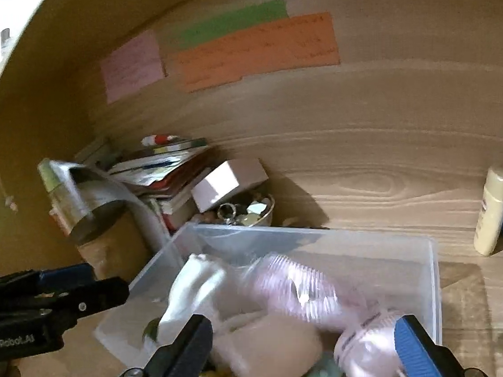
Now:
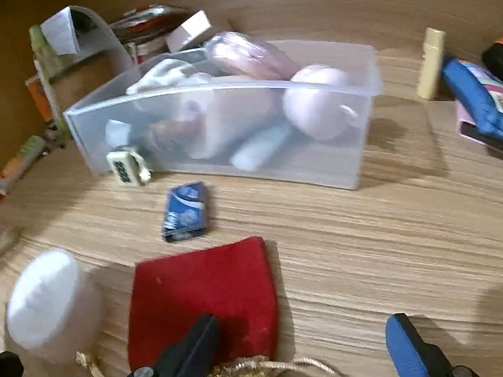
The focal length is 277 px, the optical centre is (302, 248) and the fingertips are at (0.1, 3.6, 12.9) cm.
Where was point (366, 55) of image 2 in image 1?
[424, 247]
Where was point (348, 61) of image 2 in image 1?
[405, 254]
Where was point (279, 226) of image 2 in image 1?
out of view
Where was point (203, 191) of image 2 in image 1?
out of view
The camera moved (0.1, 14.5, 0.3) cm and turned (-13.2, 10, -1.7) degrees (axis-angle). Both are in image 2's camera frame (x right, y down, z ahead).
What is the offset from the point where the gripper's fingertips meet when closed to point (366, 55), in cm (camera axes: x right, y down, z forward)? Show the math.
Same point in image 1: (424, 247)
Lens distortion: too large to triangulate
Depth ≈ 22.4 cm
Right of the camera ≈ 6.5 cm
Down from the camera ≈ -19.5 cm
From the fingertips = (right, down, depth) - fingertips = (6.5, -19.5, 22.4) - (0.1, 3.6, 12.9) = (6.4, -23.1, 9.5) cm
Between the fingers? no
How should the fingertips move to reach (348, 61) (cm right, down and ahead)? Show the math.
Same point in image 1: (405, 254)
Lens distortion: too large to triangulate
Depth ≈ 23.4 cm
Right of the camera ≈ 4.7 cm
Down from the camera ≈ -19.1 cm
From the fingertips = (right, down, depth) - fingertips = (4.7, -19.1, 23.4) - (0.1, 3.6, 12.9) = (4.6, -22.7, 10.5) cm
Between the fingers? no
